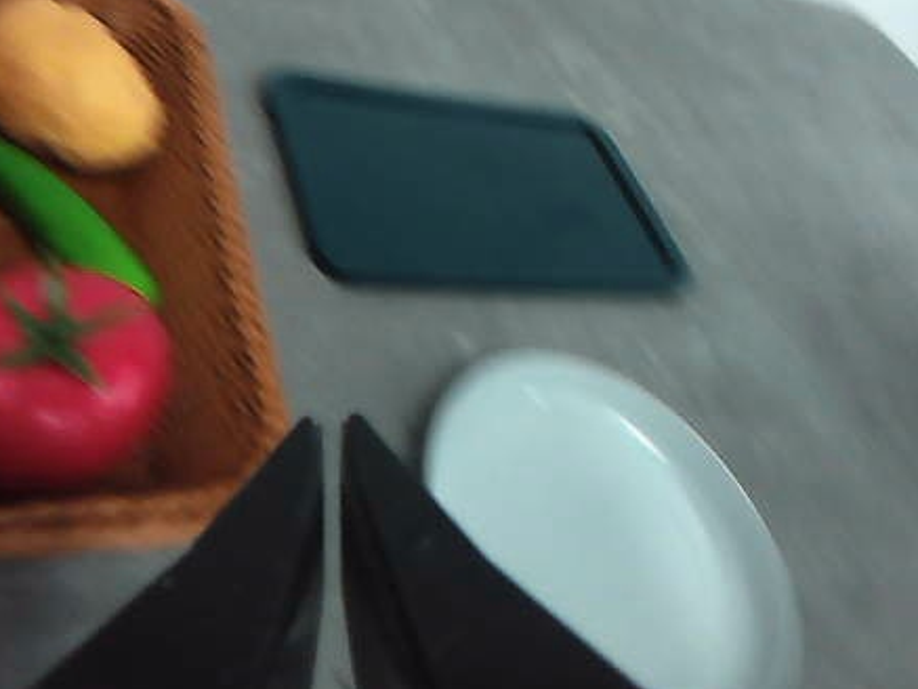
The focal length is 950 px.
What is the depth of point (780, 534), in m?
0.50
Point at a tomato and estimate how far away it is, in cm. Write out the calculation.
Pixel: (49, 362)
Opposite edges: (43, 267), (43, 492)
Span in pixels = 492 − 267 = 225 px
Actual span ≈ 7.3 cm
Depth = focal length × actual span ÷ span in pixels = 950 × 7.3 ÷ 225 = 30.8 cm
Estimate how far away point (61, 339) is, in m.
0.30
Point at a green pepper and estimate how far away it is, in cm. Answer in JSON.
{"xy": [57, 219], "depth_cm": 38.7}
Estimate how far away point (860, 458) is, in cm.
56.8
